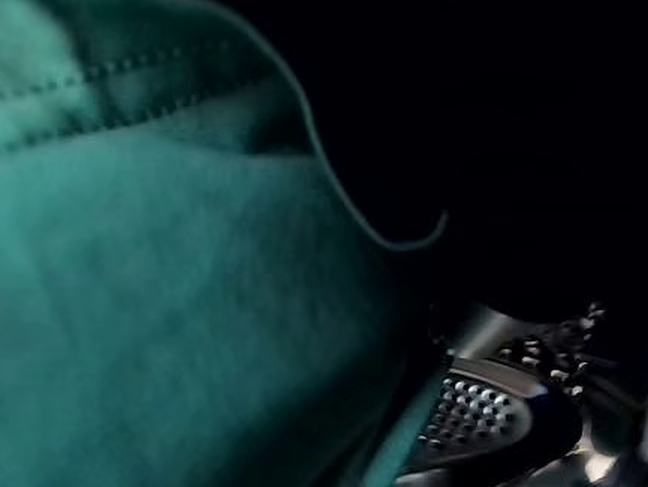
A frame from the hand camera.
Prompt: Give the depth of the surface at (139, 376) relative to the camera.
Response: 6.8 cm.

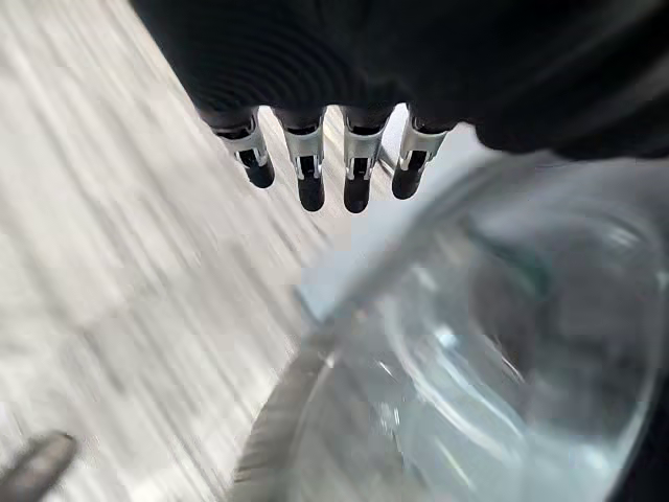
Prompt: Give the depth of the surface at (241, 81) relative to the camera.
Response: 7.2 cm.

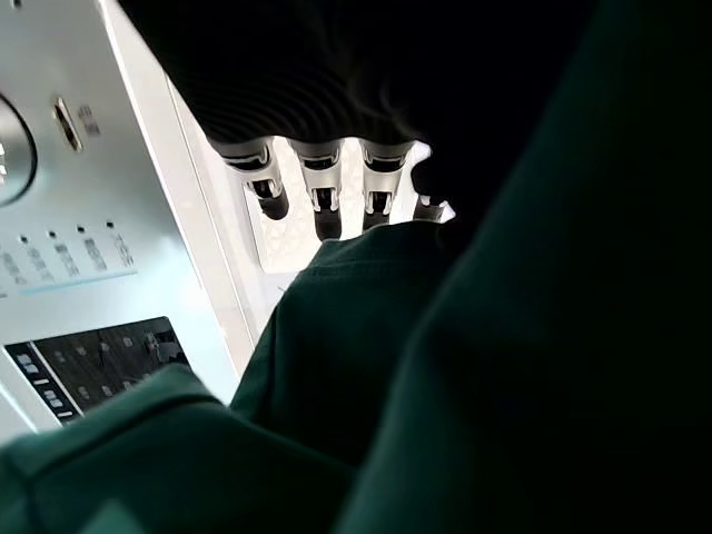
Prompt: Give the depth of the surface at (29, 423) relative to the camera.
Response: 27.5 cm.

